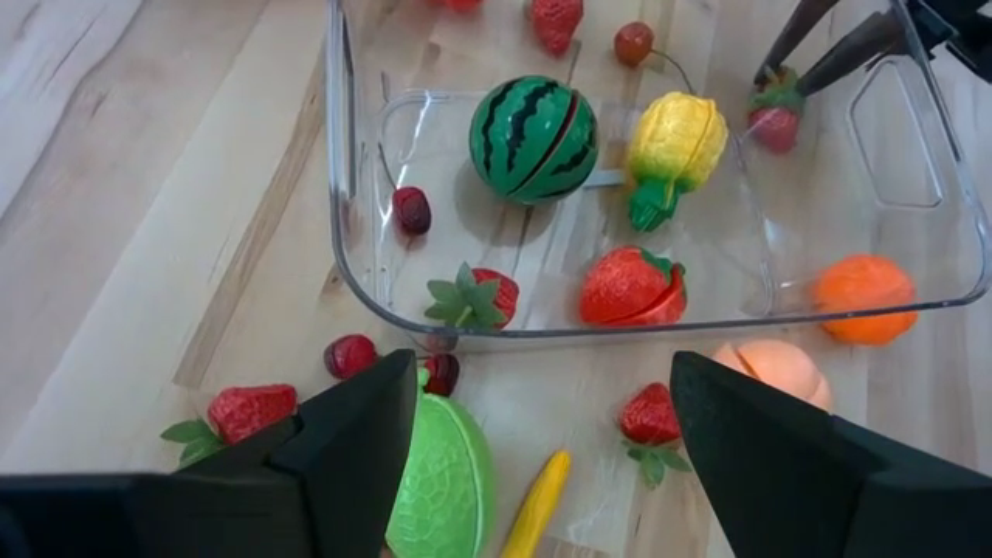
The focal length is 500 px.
Relative to the striped watermelon, does the tupperware belong to the foreground or the background of the shot?
[A] the foreground
[B] the background
-> B
If you spun the picture half a turn, which of the lime green fruit near <445, 498> or the striped watermelon would sit higher in the frame?
[A] the striped watermelon
[B] the lime green fruit
-> B
Filling the blank in 'the lime green fruit near <445, 498> is to the ___ of the red fruit near <245, 409>', which word makes it false, left or right?
[A] left
[B] right
-> A
If only the left half of the picture were blacked out, would the tupperware be mostly blacked out too?
[A] no
[B] yes
-> A
If the picture were flipped upside down, would the lime green fruit near <445, 498> be above the striped watermelon?
[A] no
[B] yes
-> B
If you removed whichever of the striped watermelon or the tupperware is further left in the image, which would remain?
[A] the striped watermelon
[B] the tupperware
-> B
